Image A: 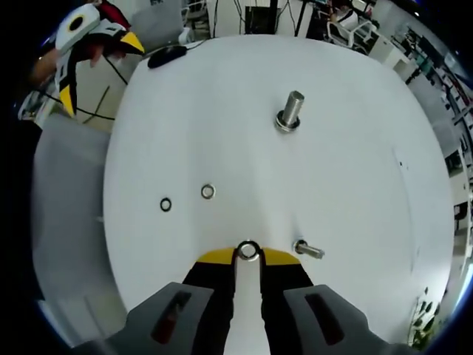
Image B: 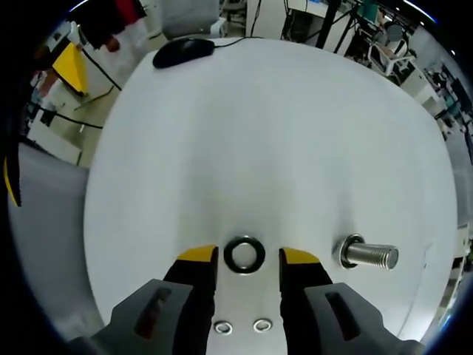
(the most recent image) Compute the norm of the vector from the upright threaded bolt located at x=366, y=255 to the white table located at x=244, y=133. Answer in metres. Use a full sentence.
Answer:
The real-world distance between the upright threaded bolt located at x=366, y=255 and the white table located at x=244, y=133 is approximately 0.161 m.
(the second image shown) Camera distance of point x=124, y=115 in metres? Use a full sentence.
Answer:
Point x=124, y=115 appears at a camera distance of 0.167 m.
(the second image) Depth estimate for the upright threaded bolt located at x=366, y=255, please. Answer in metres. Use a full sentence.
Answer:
The upright threaded bolt located at x=366, y=255 sits 0.084 m from the camera.
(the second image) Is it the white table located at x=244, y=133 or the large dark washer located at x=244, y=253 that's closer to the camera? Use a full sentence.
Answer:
Measured from the camera, the closer of the white table located at x=244, y=133 and the large dark washer located at x=244, y=253 is the large dark washer.
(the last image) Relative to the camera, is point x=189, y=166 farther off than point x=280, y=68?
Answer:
no
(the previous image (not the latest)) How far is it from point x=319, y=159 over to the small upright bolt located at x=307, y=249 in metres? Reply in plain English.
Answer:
Straight-line distance, point x=319, y=159 to the small upright bolt located at x=307, y=249: 0.126 m.
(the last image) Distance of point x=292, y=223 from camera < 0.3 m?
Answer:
yes
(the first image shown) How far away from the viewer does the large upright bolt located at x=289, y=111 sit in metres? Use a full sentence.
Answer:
Looking through the camera, the large upright bolt located at x=289, y=111 is about 0.180 m away.
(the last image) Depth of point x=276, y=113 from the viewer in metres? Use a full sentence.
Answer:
The range from the camera to point x=276, y=113 is 0.165 m.
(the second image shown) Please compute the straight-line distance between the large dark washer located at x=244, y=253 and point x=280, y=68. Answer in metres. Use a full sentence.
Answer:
From the large dark washer located at x=244, y=253 to point x=280, y=68 it is 0.250 m.
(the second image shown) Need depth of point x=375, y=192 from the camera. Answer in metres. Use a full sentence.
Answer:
From the lens, point x=375, y=192 is about 0.142 m away.
